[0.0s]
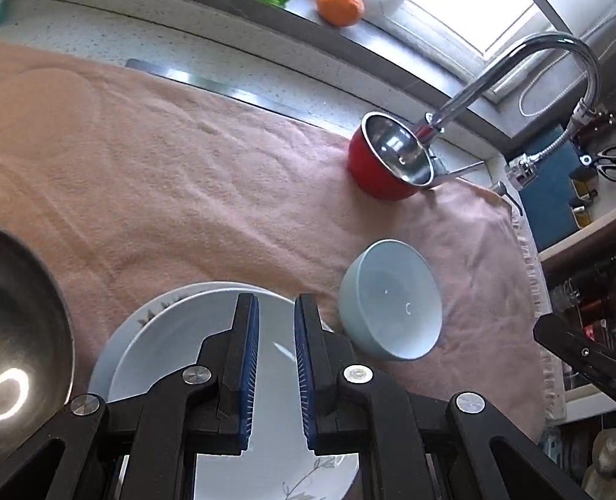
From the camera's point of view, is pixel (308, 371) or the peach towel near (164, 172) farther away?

The peach towel near (164, 172)

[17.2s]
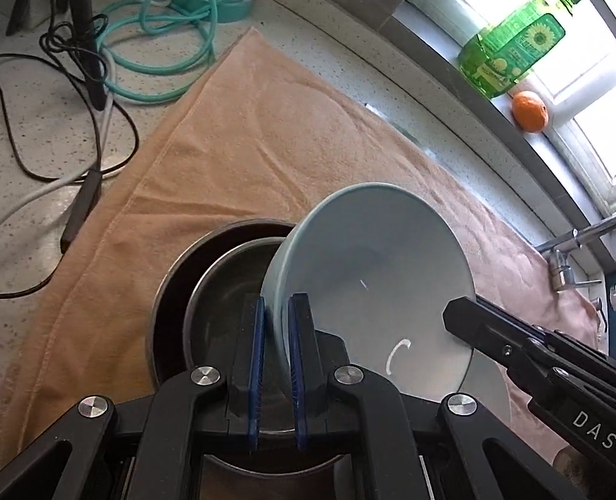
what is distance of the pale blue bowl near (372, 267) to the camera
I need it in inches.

6.8 inches

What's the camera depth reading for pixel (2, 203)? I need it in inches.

8.2 inches

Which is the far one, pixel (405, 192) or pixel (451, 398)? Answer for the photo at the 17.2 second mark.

Pixel (405, 192)

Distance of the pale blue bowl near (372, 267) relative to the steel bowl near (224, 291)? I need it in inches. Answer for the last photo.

3.0 inches

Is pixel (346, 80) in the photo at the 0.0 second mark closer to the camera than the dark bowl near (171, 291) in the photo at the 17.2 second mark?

Nope

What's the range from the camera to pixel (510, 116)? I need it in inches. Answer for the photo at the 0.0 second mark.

28.2 inches

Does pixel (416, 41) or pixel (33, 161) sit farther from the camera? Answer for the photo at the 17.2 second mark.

Pixel (416, 41)

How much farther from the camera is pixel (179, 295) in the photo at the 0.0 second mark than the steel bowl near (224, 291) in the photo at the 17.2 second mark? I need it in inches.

2.2 inches

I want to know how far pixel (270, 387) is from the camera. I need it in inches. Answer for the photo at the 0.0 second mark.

10.1 inches

